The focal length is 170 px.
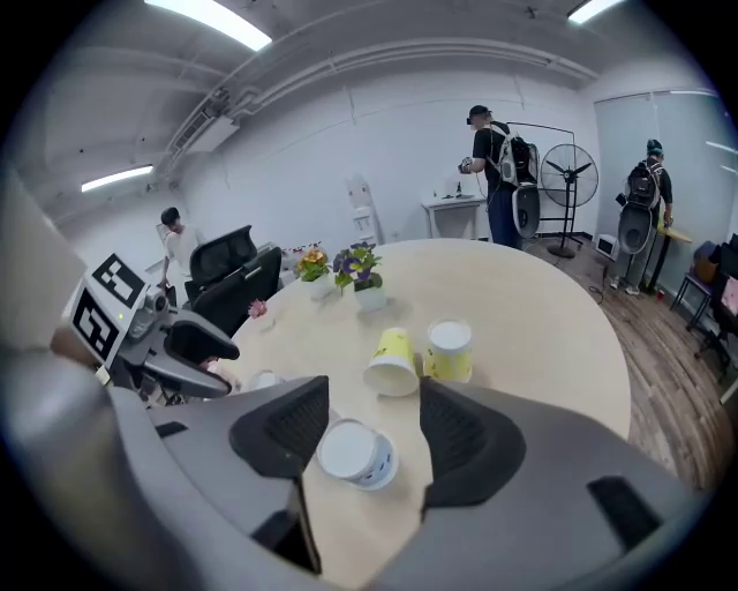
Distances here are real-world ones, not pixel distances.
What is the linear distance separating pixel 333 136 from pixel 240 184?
189.5cm

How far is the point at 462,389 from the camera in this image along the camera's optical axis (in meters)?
0.073

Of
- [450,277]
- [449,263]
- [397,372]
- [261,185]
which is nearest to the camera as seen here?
[397,372]

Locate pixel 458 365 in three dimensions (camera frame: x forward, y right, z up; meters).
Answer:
(0.190, 0.102, -0.087)

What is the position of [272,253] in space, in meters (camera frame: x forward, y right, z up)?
(0.767, -0.491, 0.194)

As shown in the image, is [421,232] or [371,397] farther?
[421,232]

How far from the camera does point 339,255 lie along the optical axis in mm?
363

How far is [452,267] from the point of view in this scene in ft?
1.623

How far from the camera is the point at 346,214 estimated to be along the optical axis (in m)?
2.500

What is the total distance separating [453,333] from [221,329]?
796mm

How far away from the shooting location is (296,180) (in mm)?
2302

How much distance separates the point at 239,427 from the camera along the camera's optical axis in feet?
0.124

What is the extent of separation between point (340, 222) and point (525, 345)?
8.981 feet

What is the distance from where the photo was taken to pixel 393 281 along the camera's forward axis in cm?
51.0

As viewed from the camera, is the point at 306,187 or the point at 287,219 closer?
the point at 306,187

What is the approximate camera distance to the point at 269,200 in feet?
8.168

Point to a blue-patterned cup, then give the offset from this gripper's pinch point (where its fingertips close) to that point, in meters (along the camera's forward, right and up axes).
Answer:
(359, 454), offset (0.010, -0.005, -0.083)

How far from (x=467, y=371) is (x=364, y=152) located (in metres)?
2.742
